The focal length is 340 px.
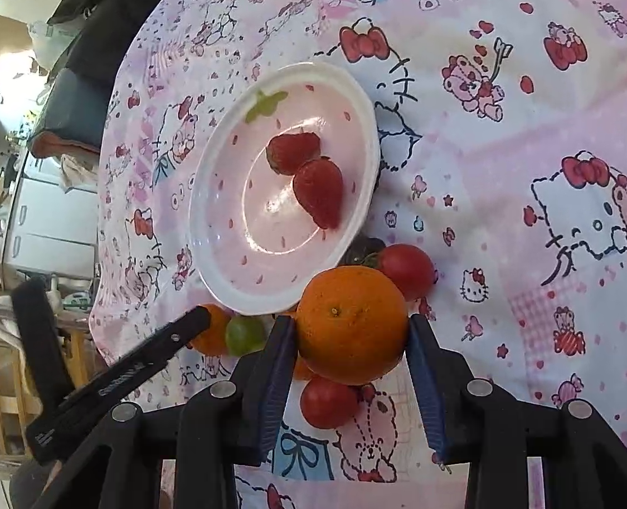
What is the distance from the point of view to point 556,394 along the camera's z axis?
0.111 meters

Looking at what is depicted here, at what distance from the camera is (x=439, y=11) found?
0.568 ft

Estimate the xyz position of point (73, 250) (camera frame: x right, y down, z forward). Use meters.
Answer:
(-1.838, -0.001, 2.150)

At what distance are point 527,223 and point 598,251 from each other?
0.037 m

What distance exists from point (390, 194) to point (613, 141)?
0.428 feet

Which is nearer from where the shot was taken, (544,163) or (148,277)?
(544,163)

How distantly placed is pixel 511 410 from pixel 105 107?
2.442 ft

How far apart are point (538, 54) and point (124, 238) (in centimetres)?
48.4

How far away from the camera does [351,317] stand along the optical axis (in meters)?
0.103

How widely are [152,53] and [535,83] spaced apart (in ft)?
1.927

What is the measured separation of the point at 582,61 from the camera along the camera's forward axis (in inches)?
4.59

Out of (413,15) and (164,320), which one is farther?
(164,320)

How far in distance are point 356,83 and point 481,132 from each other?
0.090 metres

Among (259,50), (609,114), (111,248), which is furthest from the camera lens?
(111,248)

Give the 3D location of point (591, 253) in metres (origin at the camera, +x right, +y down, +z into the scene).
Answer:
(0.116, 0.001, 0.109)

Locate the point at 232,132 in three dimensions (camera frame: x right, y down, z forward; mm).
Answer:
(-78, -113, 303)

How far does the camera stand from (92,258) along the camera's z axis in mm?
2273

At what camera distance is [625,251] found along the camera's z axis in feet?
0.324

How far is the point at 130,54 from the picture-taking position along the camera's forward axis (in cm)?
47.9

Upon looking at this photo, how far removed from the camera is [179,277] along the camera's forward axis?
13.76 inches

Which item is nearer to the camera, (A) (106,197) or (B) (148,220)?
(B) (148,220)

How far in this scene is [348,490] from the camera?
0.171 m

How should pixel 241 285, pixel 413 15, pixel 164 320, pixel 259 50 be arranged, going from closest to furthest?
pixel 413 15 → pixel 241 285 → pixel 259 50 → pixel 164 320
